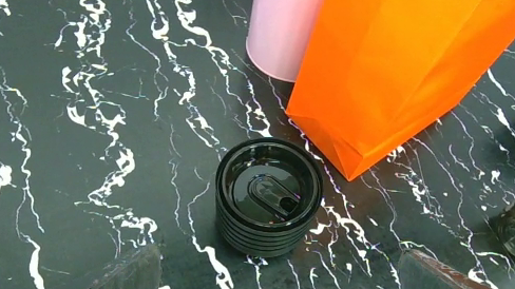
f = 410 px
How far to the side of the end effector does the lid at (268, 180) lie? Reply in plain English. The left/right displacement of the lid at (268, 180) relative to the tool tip is 0.6 inches left.
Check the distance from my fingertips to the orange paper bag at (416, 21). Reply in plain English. The orange paper bag is located 8.7 inches from the end effector's fingertips.
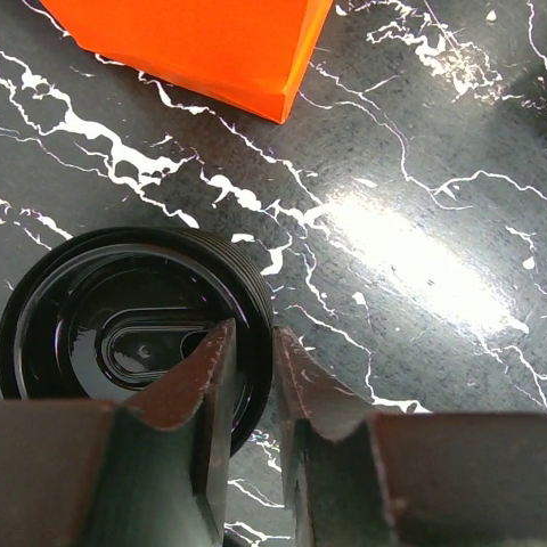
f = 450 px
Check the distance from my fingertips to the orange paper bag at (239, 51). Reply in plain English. The orange paper bag is located 3.7 inches from the end effector's fingertips.
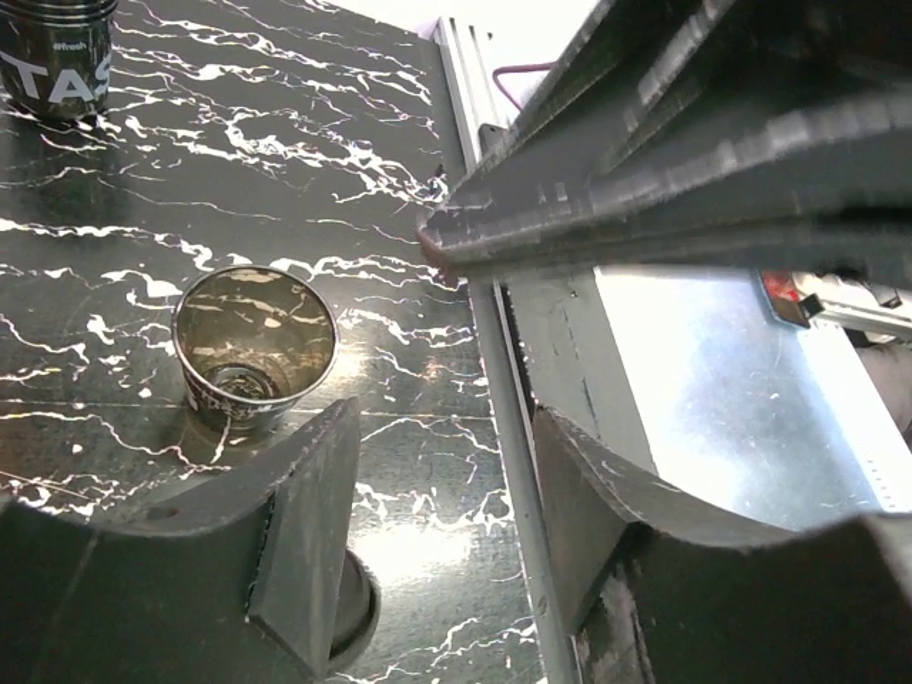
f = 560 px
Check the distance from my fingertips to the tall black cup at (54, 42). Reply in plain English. The tall black cup at (54, 42) is located 15.6 inches from the end effector's fingertips.
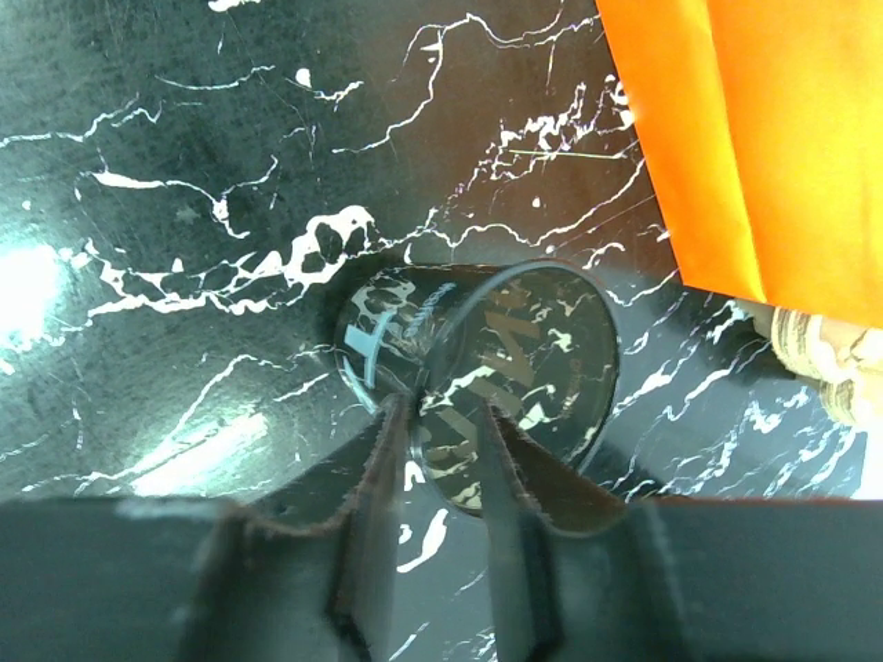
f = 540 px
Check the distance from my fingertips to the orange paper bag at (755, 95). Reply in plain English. The orange paper bag is located 7.9 inches from the end effector's fingertips.
